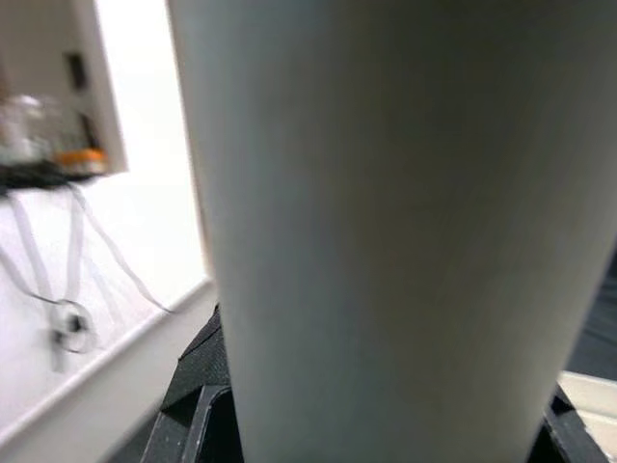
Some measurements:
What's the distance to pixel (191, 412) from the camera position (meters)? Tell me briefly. Depth: 0.067 metres.
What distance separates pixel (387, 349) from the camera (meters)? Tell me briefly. Estimated at 0.053 metres.
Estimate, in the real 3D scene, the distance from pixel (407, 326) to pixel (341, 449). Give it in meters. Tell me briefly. About 0.026 metres.
